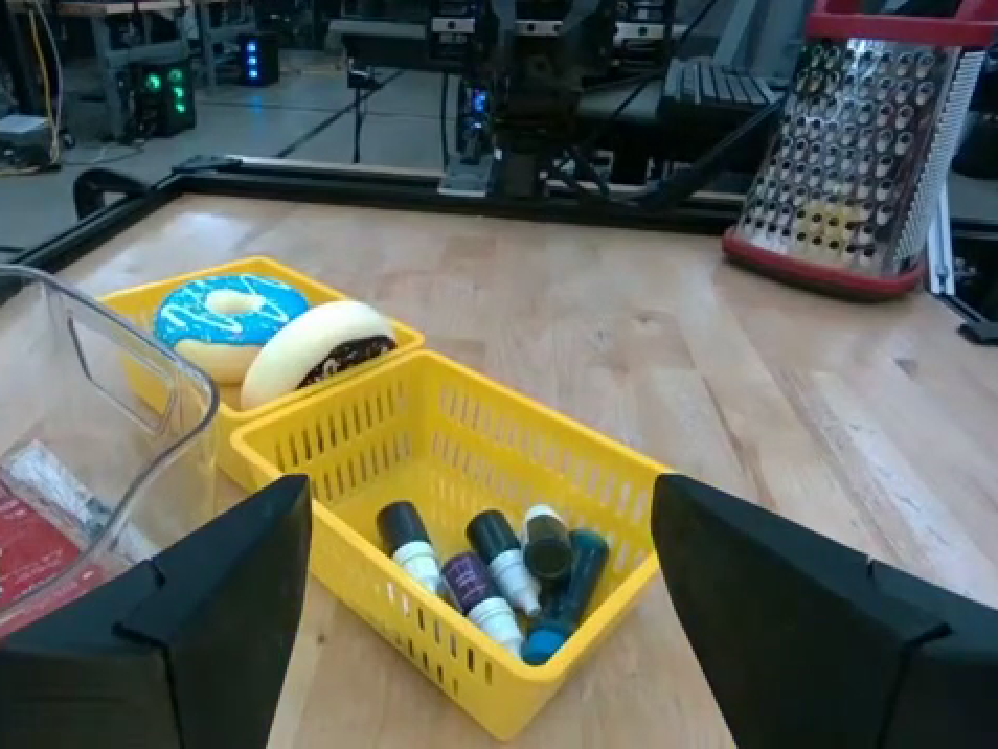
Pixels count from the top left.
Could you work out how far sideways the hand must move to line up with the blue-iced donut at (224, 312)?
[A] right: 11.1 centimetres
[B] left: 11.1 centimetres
[B] left: 11.1 centimetres
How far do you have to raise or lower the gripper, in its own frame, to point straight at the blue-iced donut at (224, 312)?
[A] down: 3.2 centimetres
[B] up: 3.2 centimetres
[A] down: 3.2 centimetres
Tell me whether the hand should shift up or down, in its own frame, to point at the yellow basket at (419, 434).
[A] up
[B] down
[B] down
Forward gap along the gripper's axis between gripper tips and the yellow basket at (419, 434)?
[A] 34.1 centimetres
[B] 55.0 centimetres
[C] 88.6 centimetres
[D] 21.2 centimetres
[D] 21.2 centimetres
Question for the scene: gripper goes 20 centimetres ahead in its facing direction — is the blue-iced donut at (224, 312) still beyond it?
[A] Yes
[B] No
[A] Yes
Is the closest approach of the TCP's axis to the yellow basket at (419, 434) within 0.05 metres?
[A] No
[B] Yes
[A] No
